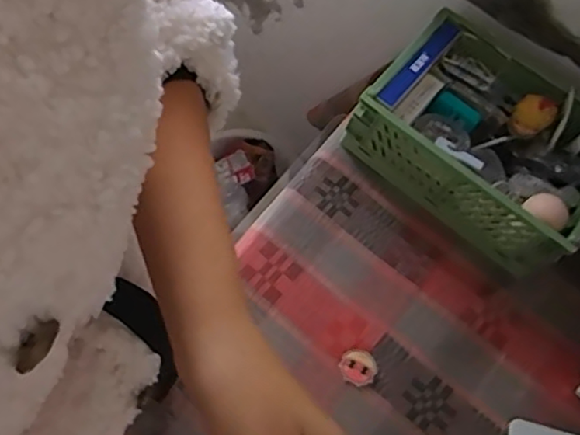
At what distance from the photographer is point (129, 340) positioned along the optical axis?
1.297 feet

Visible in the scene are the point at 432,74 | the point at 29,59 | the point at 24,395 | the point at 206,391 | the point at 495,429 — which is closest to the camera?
the point at 29,59

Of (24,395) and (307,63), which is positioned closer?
(24,395)

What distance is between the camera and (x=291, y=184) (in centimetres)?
70.5

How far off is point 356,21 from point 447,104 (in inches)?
8.83

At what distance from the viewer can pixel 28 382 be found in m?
0.211

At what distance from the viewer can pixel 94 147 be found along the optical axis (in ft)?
0.622

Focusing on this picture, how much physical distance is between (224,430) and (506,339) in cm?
48.7

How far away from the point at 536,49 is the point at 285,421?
0.584m

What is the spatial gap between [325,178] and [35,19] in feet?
1.852

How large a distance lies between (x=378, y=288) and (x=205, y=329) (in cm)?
42.5

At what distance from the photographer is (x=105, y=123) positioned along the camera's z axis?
0.629 feet

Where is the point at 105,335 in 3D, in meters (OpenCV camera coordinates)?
(-0.118, 0.076, 0.380)

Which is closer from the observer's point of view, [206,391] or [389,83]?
[206,391]

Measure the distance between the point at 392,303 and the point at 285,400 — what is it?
41.9 cm

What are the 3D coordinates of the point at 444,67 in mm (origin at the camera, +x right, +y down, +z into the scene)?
(172, -171, 713)

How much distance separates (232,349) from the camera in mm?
279

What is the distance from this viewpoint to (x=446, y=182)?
67.0cm

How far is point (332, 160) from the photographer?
0.728 metres

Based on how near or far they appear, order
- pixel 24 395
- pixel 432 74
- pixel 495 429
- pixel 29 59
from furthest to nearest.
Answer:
pixel 432 74 → pixel 495 429 → pixel 24 395 → pixel 29 59

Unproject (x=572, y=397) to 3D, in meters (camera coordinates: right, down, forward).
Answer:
(0.278, 0.179, 0.668)

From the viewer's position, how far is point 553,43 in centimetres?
69.7

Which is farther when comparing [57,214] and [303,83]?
[303,83]
